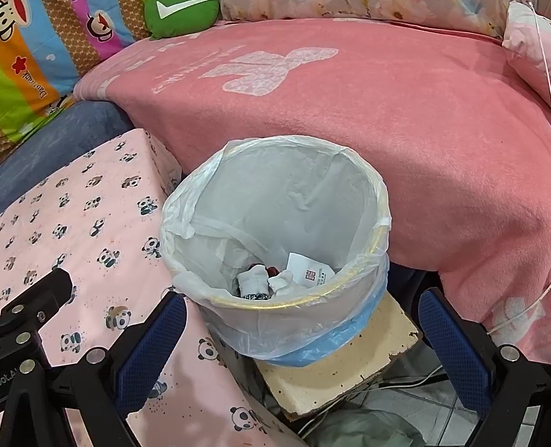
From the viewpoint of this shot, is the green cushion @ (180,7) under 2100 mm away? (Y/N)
Y

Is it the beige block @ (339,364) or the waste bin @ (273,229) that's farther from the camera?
The waste bin

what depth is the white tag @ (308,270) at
465 mm

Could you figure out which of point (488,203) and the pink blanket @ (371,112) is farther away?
The pink blanket @ (371,112)

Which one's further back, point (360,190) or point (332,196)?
Point (332,196)

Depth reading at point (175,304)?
101 mm

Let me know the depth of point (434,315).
87 mm

